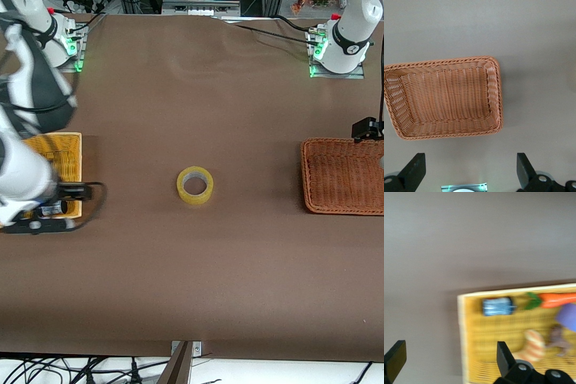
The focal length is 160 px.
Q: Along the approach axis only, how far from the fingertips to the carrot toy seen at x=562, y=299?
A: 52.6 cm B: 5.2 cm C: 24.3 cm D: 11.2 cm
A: C
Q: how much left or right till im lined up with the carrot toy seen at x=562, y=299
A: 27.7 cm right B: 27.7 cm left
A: A
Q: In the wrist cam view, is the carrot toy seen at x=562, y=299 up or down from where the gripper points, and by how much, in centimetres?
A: 0.3 cm up
